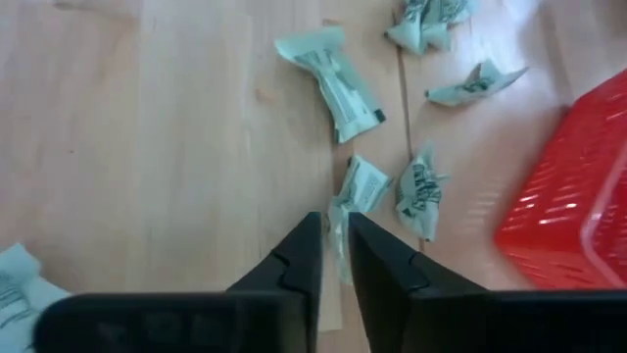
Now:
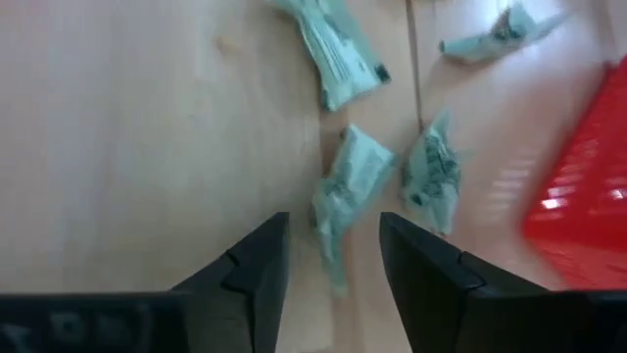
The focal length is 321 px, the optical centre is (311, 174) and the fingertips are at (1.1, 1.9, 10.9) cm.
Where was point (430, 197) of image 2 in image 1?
[417, 211]
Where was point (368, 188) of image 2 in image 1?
[369, 203]
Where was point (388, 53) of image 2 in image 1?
[384, 99]
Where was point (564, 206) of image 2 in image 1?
[525, 219]
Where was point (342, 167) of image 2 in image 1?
[349, 187]
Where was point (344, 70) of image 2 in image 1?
[350, 113]
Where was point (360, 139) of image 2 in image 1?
[362, 165]
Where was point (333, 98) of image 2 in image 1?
[342, 134]
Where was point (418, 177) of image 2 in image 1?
[408, 196]
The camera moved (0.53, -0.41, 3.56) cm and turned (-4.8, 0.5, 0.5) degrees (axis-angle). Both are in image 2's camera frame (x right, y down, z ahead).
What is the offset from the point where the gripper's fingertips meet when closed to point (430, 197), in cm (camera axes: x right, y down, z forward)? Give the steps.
In image 1: (417, 211)
Lens distortion: small
Corrected for the turn = (417, 211) rotated by (4.8, -0.5, -0.5) degrees = (413, 183)
Shift in x = 413 − 430 = -17 px
Pixels from centre = 413 − 311 = 102 px
Depth = (focal length × move right − pixels from centre × move ahead) / shift = (321 × 0.53 − 102 × 3.56) / (-17) = (170.13 − 363.12) / (-17) = -192.99 / (-17) = 11.4 cm
Right of the camera = (x − centre x) × depth / focal length = (430 − 311) × 11.4 / 321 = 4.2 cm
Down from the camera = (y − centre y) × depth / focal length = (197 − 174) × 11.4 / 321 = 0.8 cm
Offset = (right, down, depth) − fingertips = (4.2, 0.8, 11.4) − (1.1, 1.9, 10.9) = (3.1, -1.1, 0.5) cm
Between the fingers? maybe
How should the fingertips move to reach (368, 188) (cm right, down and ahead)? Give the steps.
In image 1: (369, 203)
Lens distortion: small
Corrected for the turn = (369, 203) rotated by (4.8, -0.5, -0.5) degrees = (366, 176)
Shift in y = 176 − 188 = -12 px
Pixels from centre = 176 − 174 = 2 px
Depth = (focal length × move down − pixels from centre × move ahead) / shift = (321 × (-0.41) − 2 × 3.56) / (-12) = (-131.61 − 7.12) / (-12) = -138.73 / (-12) = 11.6 cm
Right of the camera = (x − centre x) × depth / focal length = (368 − 311) × 11.6 / 321 = 2.1 cm
Down from the camera = (y − centre y) × depth / focal length = (188 − 174) × 11.6 / 321 = 0.5 cm
Offset = (right, down, depth) − fingertips = (2.1, 0.5, 11.6) − (1.1, 1.9, 10.9) = (1.0, -1.4, 0.7) cm
Between the fingers? maybe
